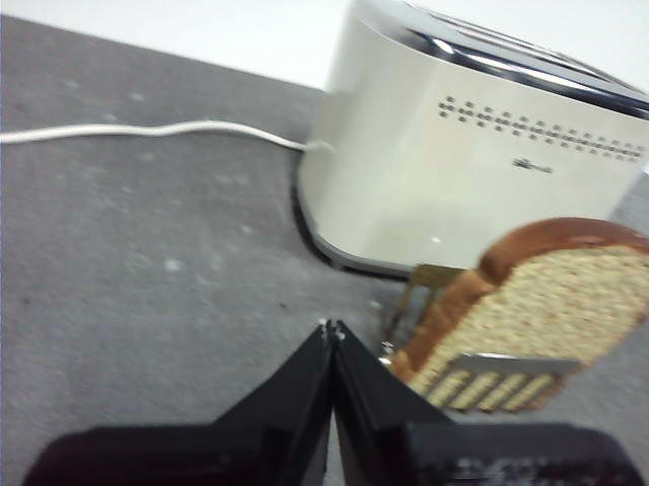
Q1. Looking at this frame, how far are the fingertips from the toaster?
A1. 20.1 centimeters

Q2. Looking at this frame, how far are the fingertips from the bread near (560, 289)?
A2. 12.6 centimeters

